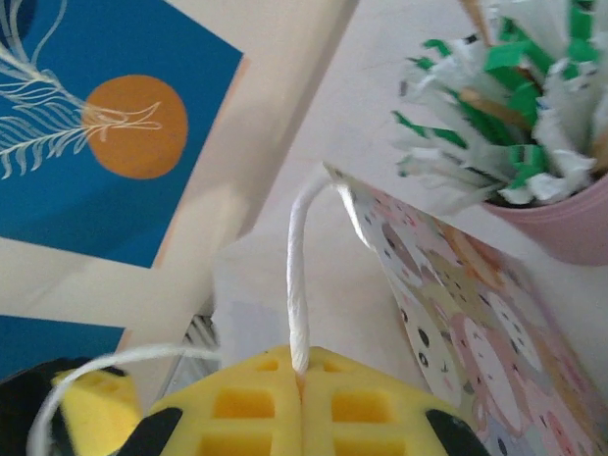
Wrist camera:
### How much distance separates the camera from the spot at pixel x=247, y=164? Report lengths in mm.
Looks like 732 millimeters.

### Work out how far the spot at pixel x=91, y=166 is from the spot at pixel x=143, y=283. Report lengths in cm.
About 23 centimeters, straight-line.

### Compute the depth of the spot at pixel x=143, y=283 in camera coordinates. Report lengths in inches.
Looks like 27 inches.

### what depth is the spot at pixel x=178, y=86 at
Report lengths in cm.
61 centimeters or so.

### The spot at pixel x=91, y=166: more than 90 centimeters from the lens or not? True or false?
False

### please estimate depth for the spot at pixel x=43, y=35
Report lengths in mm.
Looks like 493 millimeters.

